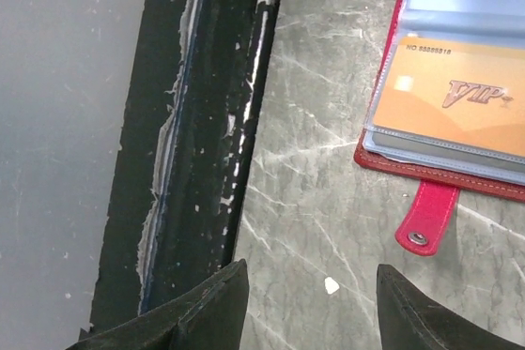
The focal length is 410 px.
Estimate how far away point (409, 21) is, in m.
0.228
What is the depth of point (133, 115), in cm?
31.8
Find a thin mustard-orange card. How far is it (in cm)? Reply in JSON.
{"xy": [468, 93], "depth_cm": 21.2}
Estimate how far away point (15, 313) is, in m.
0.361
